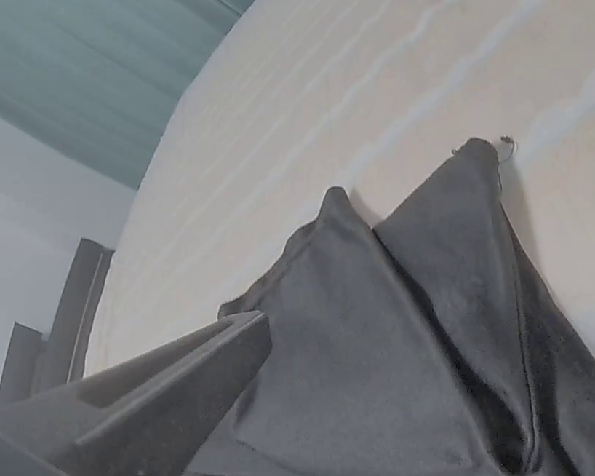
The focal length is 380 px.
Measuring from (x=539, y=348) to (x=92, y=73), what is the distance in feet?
7.788

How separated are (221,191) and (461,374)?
419mm

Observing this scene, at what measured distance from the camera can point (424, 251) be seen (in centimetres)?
16.8

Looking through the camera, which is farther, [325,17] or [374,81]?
[325,17]

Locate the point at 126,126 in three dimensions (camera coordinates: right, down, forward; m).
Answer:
(-1.064, -0.608, 2.265)

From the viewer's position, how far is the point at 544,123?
5.13 inches

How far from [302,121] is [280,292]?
172mm

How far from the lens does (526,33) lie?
5.83 inches

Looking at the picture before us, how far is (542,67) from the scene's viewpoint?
0.136 metres

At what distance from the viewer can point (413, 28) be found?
24.4cm

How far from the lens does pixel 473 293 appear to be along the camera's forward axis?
0.136 metres

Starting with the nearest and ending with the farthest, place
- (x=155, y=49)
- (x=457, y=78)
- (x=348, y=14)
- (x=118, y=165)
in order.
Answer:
(x=457, y=78) → (x=348, y=14) → (x=155, y=49) → (x=118, y=165)

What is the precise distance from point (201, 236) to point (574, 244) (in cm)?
45.4

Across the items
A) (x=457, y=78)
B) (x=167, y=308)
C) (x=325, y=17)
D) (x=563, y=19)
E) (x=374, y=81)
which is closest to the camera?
(x=563, y=19)

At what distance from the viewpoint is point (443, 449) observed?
125 millimetres

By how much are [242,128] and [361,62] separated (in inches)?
11.01

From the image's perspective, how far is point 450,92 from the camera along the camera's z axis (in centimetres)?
18.9

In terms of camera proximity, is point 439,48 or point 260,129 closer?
point 439,48

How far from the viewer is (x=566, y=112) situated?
0.121 meters

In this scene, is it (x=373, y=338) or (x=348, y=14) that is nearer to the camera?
(x=373, y=338)

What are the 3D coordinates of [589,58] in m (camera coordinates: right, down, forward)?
(0.122, -0.072, 0.114)

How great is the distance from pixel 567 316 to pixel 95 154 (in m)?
2.864

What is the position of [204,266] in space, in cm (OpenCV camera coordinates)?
(-10.6, 3.3, 45.5)
